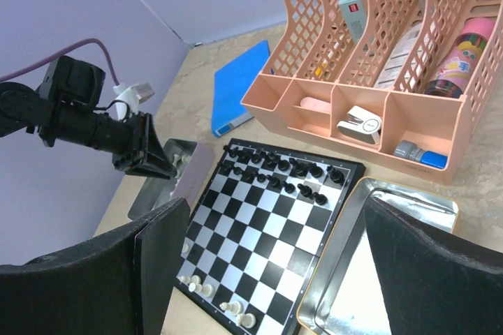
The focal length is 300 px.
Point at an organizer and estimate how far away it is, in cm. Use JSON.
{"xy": [323, 68], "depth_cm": 54.2}
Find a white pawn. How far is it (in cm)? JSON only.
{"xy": [245, 319], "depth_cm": 39.9}
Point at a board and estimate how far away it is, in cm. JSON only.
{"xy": [259, 230], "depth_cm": 46.0}
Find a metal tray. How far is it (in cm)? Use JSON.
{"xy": [341, 308], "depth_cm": 36.1}
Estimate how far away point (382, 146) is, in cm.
38.7
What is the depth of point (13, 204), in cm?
63.9
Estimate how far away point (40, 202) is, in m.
0.68
